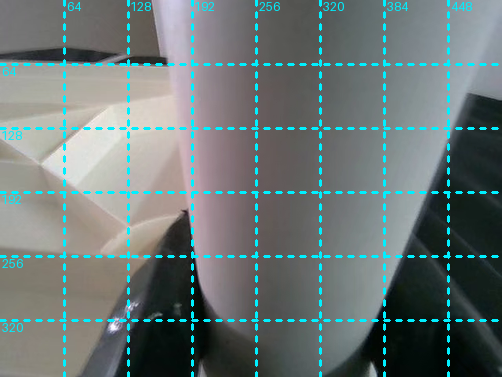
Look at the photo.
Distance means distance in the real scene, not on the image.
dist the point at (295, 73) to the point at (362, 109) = 0.011 m
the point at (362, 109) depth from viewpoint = 0.045 m
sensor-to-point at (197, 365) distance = 0.062 m
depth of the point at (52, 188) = 0.220 m
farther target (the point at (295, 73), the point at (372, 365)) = the point at (372, 365)
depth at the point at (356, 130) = 0.047 m
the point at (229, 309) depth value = 0.056 m
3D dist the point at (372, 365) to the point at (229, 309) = 0.035 m
